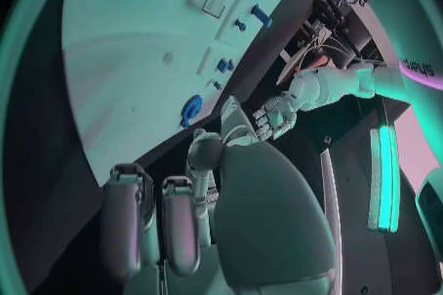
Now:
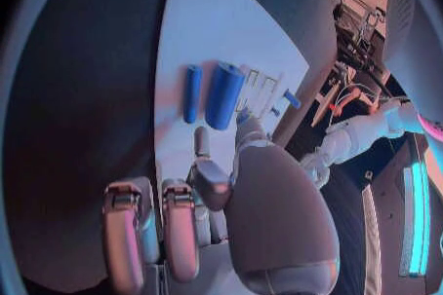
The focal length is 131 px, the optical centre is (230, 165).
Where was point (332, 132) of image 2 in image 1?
[301, 76]
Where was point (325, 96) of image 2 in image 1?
[291, 57]
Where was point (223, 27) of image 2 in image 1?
out of view
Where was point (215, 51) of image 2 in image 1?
out of view
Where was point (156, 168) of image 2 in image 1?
[65, 65]
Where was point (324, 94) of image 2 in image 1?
[291, 54]
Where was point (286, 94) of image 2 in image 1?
[255, 10]
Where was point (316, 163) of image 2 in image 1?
[282, 106]
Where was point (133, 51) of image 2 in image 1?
out of view
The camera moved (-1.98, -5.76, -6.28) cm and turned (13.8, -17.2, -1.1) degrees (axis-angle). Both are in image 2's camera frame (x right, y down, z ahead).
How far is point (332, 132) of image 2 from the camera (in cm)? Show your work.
Same point in image 1: (301, 76)
Lens distortion: too large to triangulate
Depth ≈ 37.6 cm
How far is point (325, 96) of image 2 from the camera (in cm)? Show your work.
Same point in image 1: (291, 57)
Lens distortion: too large to triangulate
Depth ≈ 126.1 cm
